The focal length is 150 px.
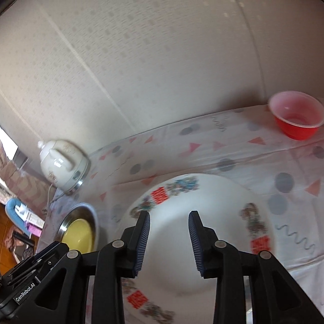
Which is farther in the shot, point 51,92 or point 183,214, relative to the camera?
point 51,92

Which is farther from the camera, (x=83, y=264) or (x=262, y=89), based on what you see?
(x=262, y=89)

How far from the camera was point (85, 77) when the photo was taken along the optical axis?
0.328 meters

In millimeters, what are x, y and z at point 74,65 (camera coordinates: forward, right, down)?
(297, -232, -260)

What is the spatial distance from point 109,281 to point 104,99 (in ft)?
1.389

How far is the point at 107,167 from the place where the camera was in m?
0.416

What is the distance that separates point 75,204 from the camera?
15.10 inches

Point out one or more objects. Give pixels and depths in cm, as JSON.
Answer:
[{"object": "white printed bowl", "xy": [172, 245], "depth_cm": 17.4}]

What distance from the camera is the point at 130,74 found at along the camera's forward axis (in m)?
0.325

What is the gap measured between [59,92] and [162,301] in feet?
1.772

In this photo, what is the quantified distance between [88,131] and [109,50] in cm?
27.7

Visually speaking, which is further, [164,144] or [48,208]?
[48,208]

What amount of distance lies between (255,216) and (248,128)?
194 mm

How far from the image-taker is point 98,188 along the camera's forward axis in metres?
0.370

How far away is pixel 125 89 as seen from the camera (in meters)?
0.356

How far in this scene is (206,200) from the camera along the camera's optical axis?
17.2 cm

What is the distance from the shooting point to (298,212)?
0.125m

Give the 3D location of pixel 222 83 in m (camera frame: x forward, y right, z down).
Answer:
(0.312, 0.142, -0.191)
